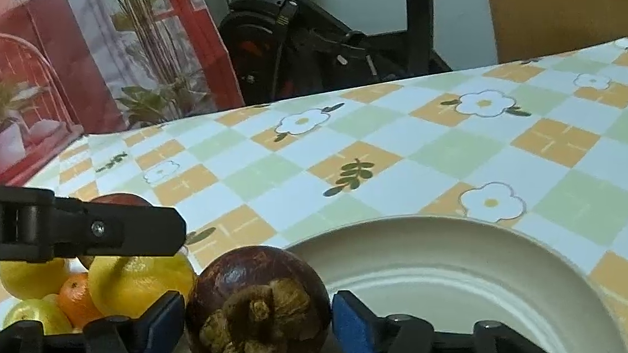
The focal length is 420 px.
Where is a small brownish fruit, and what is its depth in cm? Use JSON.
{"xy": [259, 316], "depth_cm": 12.2}
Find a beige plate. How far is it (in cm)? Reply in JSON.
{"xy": [453, 274], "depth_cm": 18.4}
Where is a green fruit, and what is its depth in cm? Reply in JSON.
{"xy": [35, 309], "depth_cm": 22.1}
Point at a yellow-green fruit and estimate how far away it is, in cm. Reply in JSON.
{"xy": [23, 279], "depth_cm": 26.8}
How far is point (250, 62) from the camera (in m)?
1.285
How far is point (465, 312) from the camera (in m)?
0.165
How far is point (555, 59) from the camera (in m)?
0.349
